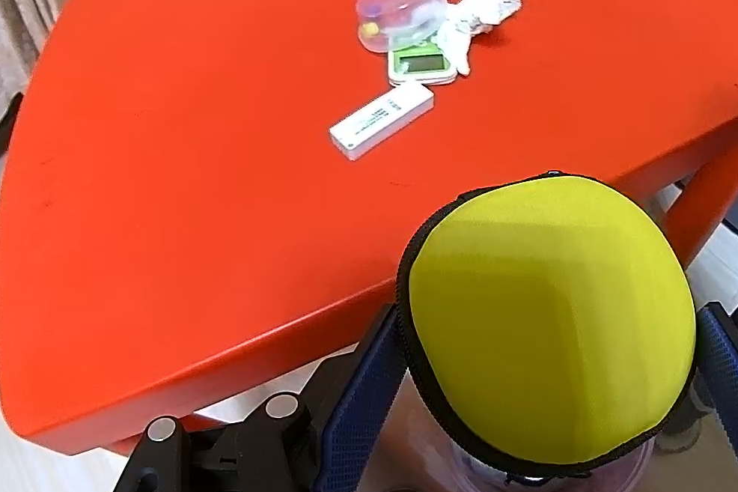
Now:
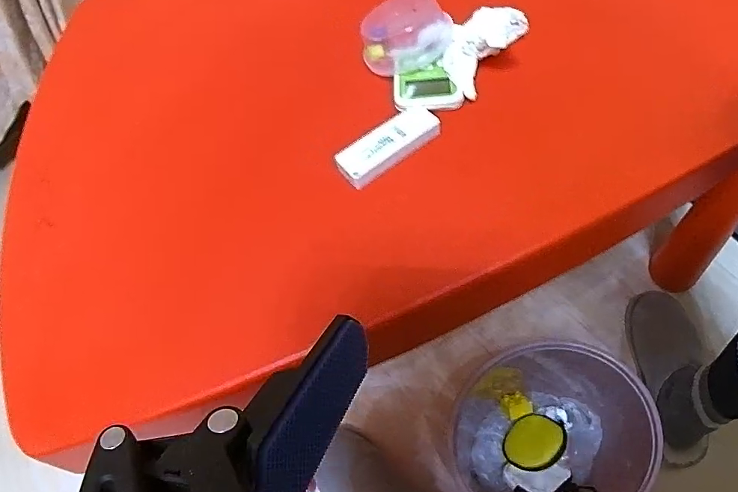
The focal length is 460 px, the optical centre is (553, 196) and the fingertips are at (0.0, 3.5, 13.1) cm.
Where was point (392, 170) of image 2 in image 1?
[386, 142]
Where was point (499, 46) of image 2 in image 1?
[492, 22]
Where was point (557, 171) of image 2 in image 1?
[548, 144]
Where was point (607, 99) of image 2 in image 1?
[598, 77]
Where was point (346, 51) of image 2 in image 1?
[341, 30]
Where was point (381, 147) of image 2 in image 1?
[375, 120]
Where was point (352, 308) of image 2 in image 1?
[343, 280]
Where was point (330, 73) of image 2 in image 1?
[325, 52]
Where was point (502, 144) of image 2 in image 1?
[494, 118]
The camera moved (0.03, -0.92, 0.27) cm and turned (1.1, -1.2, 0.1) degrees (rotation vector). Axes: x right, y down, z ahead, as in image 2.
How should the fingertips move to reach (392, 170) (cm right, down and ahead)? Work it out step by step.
Same point in image 1: (386, 142)
Lens distortion: too large to triangulate
Depth by eye ≈ 22.4 cm
Right of the camera ≈ -8.2 cm
Down from the camera ≈ -1.3 cm
From the fingertips = (right, down, depth) - fingertips = (-8.2, -1.3, 22.4) - (0.0, 3.5, 13.1) = (-8.2, -4.8, 9.3) cm
Between the fingers? no
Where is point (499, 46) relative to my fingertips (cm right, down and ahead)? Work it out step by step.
Same point in image 1: (492, 22)
Lens distortion: too large to triangulate
Depth by eye ≈ 25.7 cm
Right of the camera ≈ -3.1 cm
Down from the camera ≈ -8.7 cm
From the fingertips = (right, down, depth) - fingertips = (-3.1, -8.7, 25.7) - (0.0, 3.5, 13.1) = (-3.1, -12.2, 12.6) cm
Between the fingers? no
